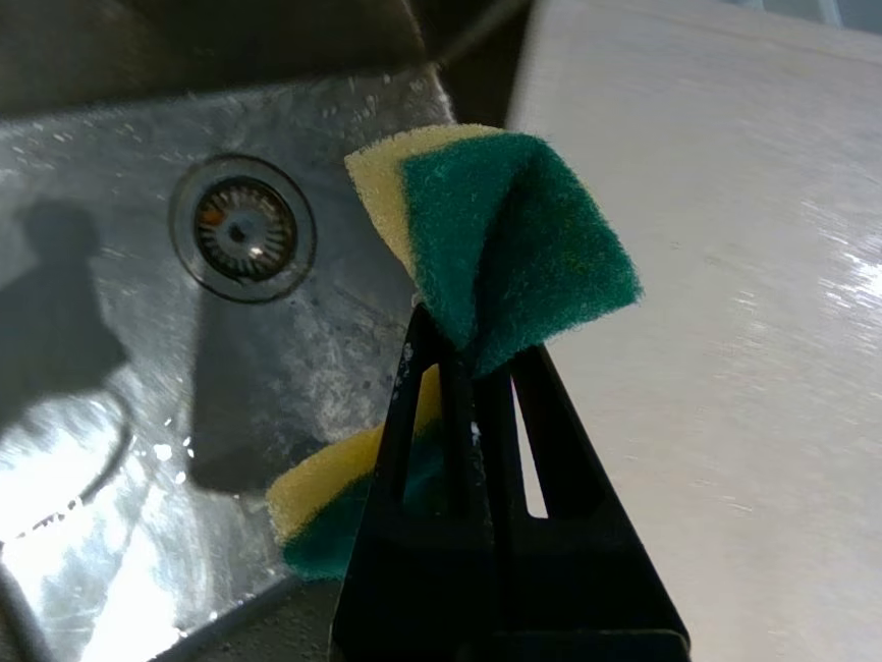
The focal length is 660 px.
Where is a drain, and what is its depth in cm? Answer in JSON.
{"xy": [239, 213], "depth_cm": 52.4}
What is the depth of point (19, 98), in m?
0.42
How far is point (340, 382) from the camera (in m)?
0.55
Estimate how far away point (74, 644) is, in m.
0.42
